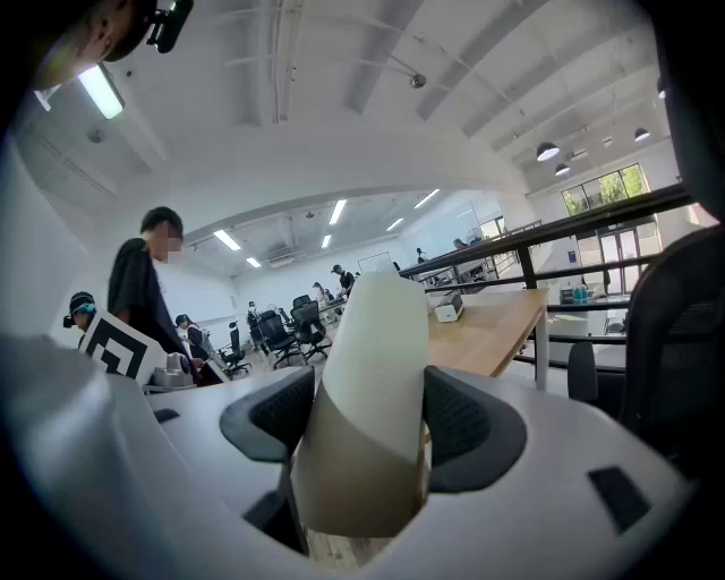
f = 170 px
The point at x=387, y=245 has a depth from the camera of 6.3m.
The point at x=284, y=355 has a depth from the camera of 3.3m.
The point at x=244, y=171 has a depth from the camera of 1.5m.
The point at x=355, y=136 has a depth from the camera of 2.0m.
